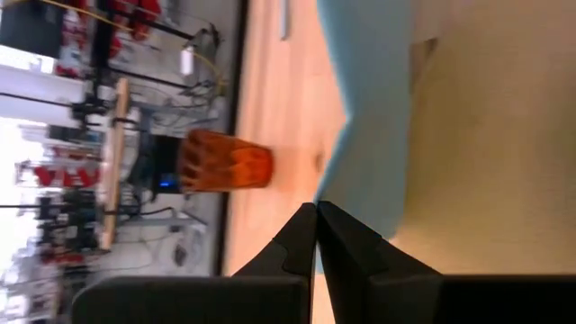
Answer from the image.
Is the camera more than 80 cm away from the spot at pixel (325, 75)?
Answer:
no
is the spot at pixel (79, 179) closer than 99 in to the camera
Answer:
no
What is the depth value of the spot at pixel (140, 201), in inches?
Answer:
97.1 in
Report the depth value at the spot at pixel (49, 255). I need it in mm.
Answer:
3669 mm
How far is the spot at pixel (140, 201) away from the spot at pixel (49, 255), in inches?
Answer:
91.5 in
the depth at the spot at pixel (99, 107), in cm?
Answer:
241.1 cm
